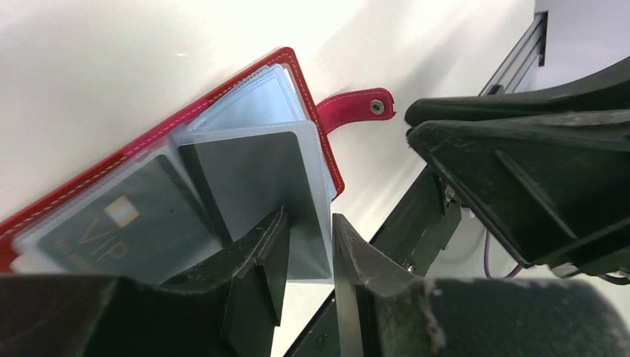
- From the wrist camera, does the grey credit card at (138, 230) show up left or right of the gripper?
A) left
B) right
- A
